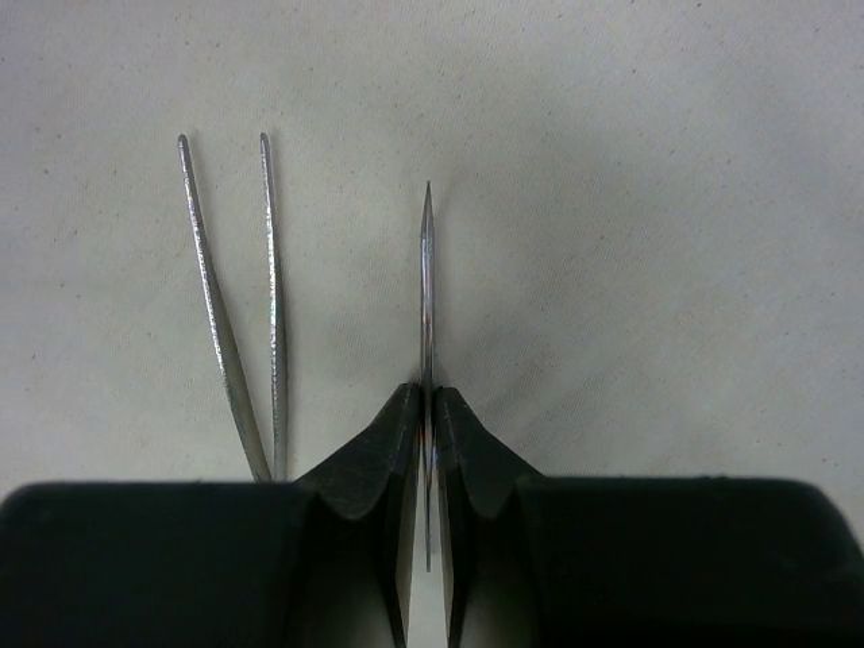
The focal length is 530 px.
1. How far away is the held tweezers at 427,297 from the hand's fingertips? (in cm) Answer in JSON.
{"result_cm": 3}
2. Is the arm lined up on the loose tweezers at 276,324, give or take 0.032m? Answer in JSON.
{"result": false}
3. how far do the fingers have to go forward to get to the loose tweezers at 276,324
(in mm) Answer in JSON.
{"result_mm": 6}
